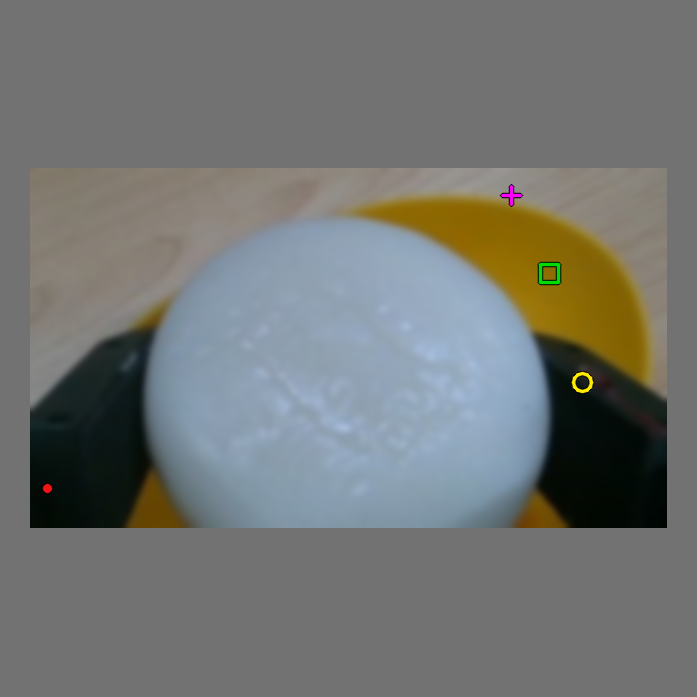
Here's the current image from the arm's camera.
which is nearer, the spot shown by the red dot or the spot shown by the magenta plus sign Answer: Of the spot shown by the red dot and the spot shown by the magenta plus sign, the camera is closer to the spot shown by the red dot.
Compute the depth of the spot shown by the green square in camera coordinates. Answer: Relative to the camera, the spot shown by the green square sits at a depth of 12.0 cm.
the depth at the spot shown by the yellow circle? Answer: The distance between the camera and the spot shown by the yellow circle comes out to 8.2 cm.
